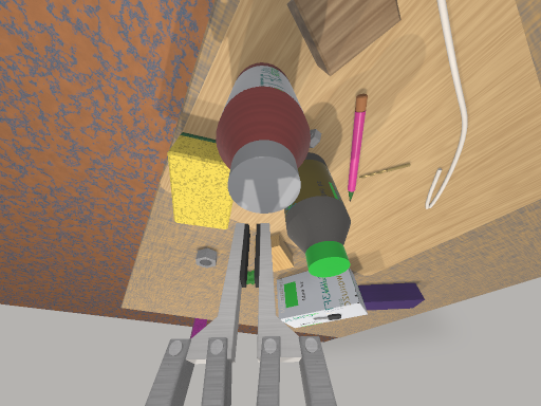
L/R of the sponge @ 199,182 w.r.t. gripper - left
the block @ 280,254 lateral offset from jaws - right by 3 cm
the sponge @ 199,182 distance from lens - 18 cm
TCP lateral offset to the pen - right by 10 cm
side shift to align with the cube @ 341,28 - right by 5 cm
